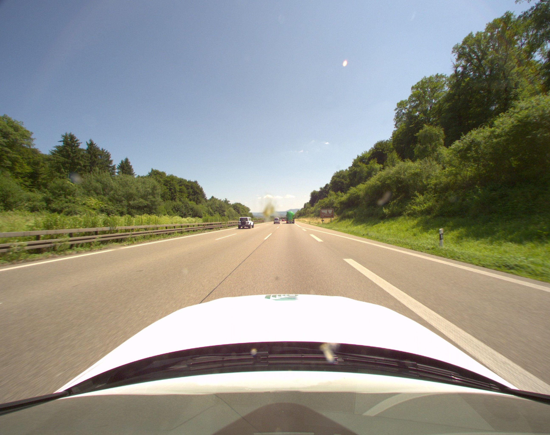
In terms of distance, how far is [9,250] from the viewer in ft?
25.2

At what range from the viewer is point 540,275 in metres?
5.00

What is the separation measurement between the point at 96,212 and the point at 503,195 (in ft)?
195

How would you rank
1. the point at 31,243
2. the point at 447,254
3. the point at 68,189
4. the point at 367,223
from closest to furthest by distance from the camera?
the point at 447,254, the point at 31,243, the point at 367,223, the point at 68,189

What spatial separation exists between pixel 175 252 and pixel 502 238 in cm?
1481

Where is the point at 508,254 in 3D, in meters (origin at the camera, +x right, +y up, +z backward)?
(8.38, -1.37, -7.51)

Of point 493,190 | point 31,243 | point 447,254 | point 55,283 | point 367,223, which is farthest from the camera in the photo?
point 367,223

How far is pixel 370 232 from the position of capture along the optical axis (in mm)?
17894

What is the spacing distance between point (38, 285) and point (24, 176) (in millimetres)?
90877

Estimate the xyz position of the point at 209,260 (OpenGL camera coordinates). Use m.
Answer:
(-2.65, -1.65, -7.83)

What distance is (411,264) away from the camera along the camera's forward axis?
21.3ft

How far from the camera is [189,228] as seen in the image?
2153 cm

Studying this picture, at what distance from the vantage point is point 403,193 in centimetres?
2549

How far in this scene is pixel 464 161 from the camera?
1566 centimetres

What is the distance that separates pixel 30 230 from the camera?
8.92 m

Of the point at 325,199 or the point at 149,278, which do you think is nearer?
the point at 149,278

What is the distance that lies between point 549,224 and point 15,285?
58.2 feet

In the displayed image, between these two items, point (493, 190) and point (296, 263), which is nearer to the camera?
point (296, 263)

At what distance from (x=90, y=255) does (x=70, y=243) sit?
1119 mm

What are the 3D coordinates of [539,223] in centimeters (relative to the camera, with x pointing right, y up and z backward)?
(1128, -30, -890)

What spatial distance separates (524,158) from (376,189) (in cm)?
1800

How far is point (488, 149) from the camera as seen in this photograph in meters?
13.4
